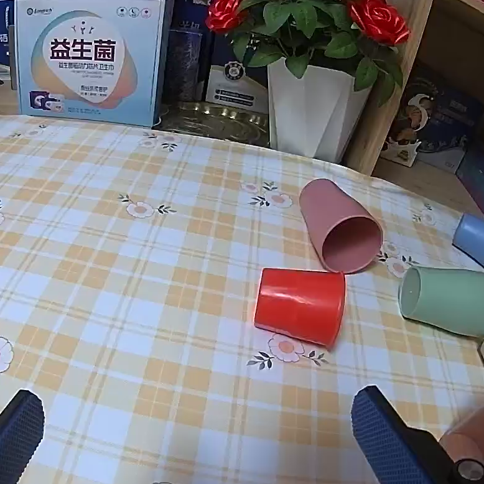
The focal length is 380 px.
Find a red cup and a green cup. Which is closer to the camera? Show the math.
Red cup: at (299, 303), depth ≈ 28.6 cm
Green cup: at (462, 301), depth ≈ 31.6 cm
Compare the depths: 28.6 < 31.6
Closer to the camera: red cup
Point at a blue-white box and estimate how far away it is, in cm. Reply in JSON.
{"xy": [89, 56], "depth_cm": 55.7}
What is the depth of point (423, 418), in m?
0.276
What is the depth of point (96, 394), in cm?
26.1
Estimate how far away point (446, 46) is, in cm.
61.5
